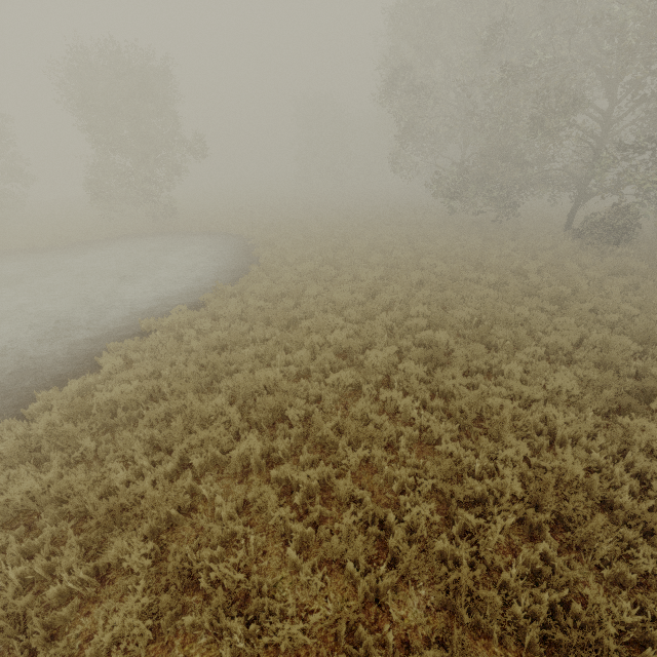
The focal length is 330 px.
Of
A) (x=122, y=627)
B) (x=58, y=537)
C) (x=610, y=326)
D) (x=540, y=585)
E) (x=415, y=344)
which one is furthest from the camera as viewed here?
(x=610, y=326)

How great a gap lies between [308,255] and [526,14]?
17.0m

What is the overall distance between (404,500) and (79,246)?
24610 mm

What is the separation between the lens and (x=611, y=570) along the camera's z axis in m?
4.09

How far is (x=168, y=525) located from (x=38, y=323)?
10.4 meters

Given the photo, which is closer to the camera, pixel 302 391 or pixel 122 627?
pixel 122 627

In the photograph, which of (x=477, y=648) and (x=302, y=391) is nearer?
(x=477, y=648)

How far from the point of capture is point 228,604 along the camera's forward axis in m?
4.02

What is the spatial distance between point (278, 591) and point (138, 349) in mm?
6799

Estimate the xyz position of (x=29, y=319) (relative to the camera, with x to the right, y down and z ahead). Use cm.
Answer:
(-1056, -31, 1159)

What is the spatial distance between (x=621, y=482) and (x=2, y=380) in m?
13.3

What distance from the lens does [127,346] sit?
9.63 meters

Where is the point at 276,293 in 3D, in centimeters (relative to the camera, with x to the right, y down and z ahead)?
(-189, -129, 1196)

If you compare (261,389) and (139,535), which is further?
(261,389)

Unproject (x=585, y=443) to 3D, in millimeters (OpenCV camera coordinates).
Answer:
(4547, 2042, 5809)

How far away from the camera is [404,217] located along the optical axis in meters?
26.5

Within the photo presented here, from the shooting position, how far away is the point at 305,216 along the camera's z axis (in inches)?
1094

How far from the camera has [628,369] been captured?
7.78 meters

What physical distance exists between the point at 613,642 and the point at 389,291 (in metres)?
9.68

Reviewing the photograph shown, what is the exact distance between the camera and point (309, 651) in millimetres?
3398

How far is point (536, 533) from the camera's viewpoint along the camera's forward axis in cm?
469

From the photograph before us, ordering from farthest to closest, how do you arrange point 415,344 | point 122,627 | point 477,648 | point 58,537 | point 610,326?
point 610,326 > point 415,344 > point 58,537 > point 122,627 > point 477,648

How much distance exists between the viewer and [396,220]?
24781 millimetres
